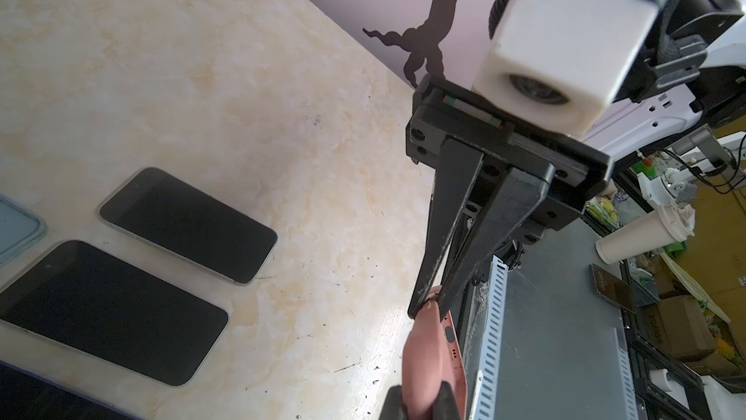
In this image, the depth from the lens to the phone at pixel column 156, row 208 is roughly 11.8 inches.
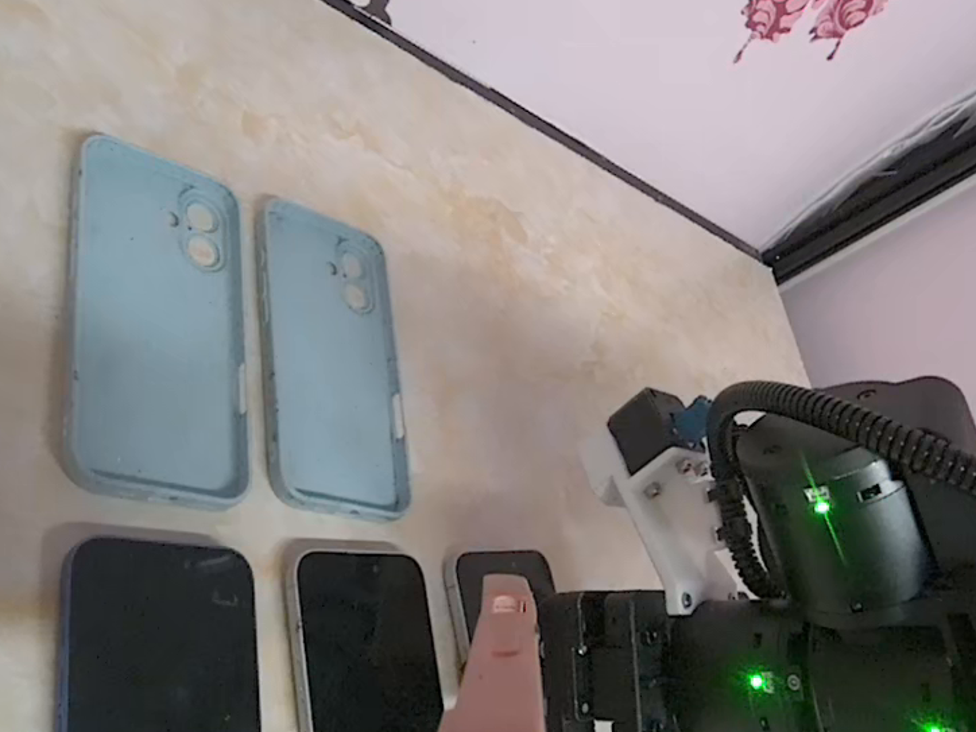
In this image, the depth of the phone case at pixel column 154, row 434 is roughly 13.9 inches.
